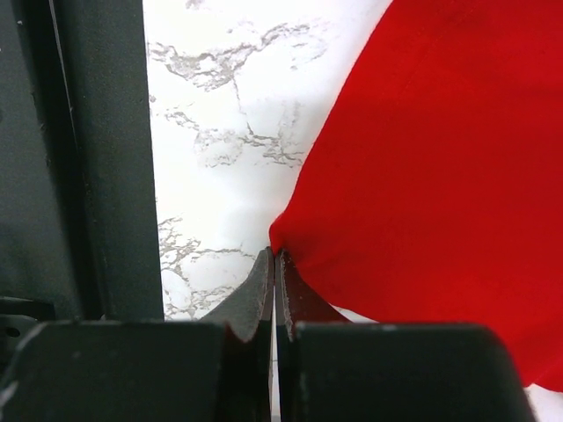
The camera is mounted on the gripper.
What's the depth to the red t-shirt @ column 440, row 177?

Somewhere near 0.133 m.

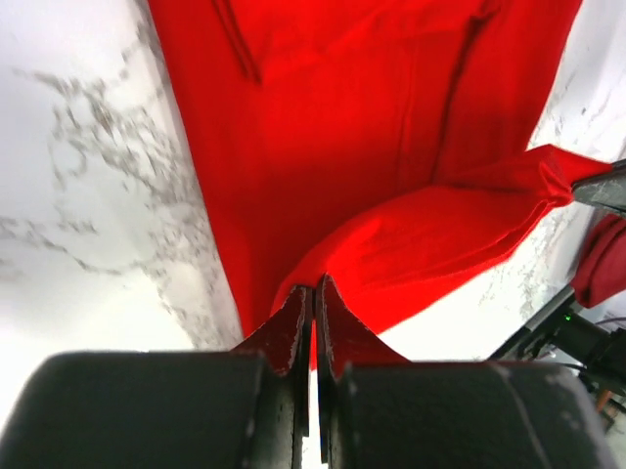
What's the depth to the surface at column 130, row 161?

Somewhere near 0.136 m.

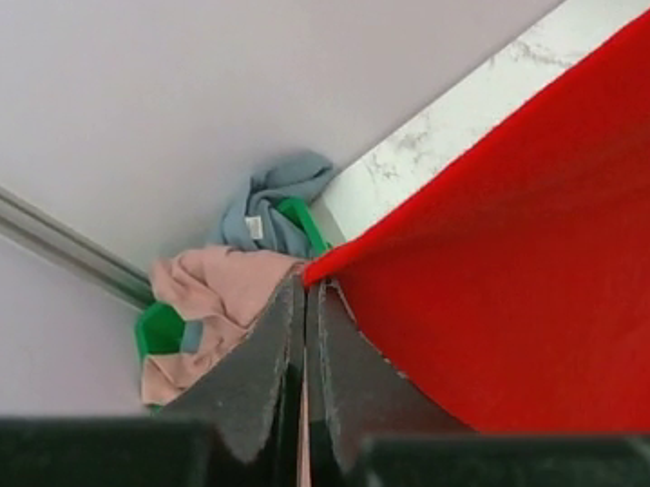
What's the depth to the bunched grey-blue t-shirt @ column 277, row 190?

Somewhere near 0.783 m.

